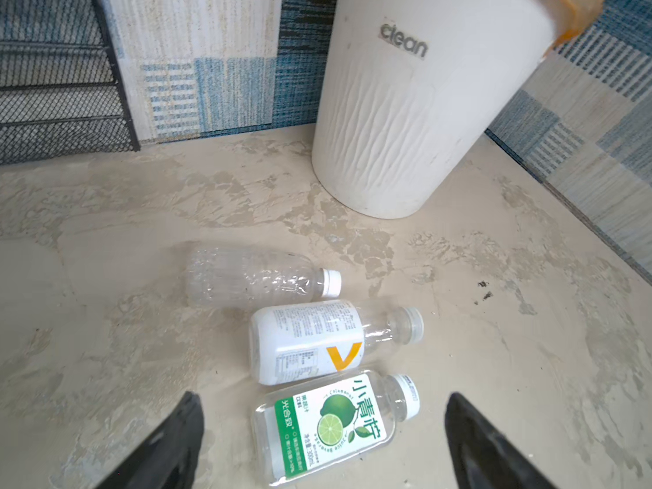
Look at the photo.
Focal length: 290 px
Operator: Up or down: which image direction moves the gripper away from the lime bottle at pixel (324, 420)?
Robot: up
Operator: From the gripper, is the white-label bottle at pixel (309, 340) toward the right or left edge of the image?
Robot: left
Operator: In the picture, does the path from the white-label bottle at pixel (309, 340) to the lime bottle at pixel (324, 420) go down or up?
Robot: down
